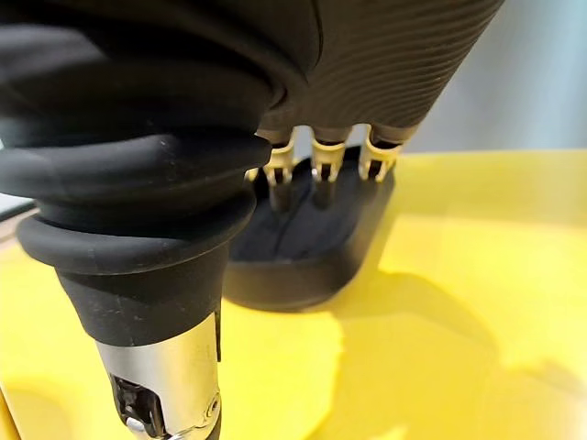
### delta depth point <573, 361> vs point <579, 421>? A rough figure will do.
About 2 cm.

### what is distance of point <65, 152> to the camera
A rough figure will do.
About 4 cm.

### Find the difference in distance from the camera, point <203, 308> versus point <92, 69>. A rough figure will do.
About 3 cm.

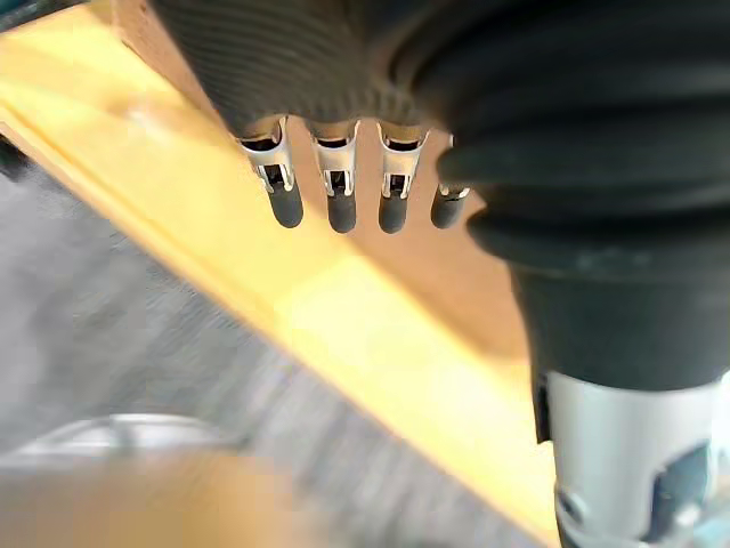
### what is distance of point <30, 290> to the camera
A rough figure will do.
About 42 cm.

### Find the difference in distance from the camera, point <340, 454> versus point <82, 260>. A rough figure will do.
About 12 cm.

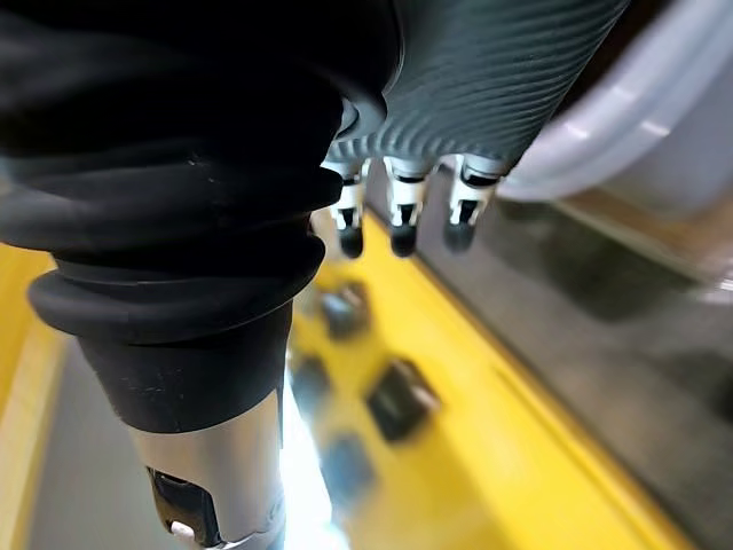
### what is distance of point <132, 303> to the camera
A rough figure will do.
About 6 cm.

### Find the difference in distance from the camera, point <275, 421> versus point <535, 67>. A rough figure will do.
About 2 cm.

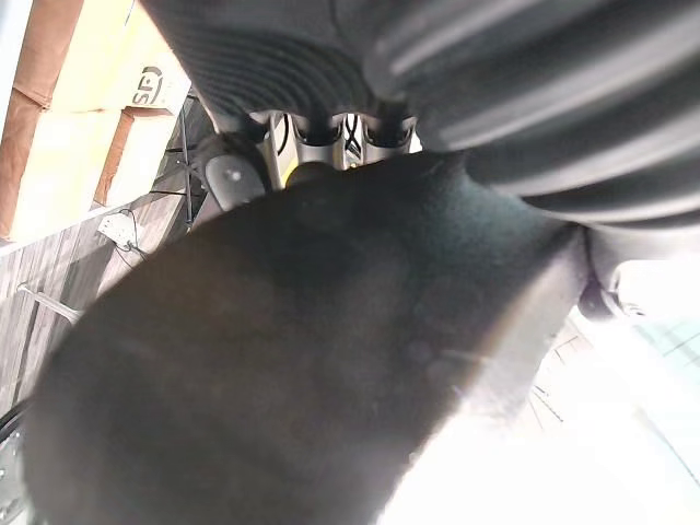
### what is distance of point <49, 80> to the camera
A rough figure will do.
About 43 cm.

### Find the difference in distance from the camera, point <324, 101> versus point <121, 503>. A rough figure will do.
About 3 cm.

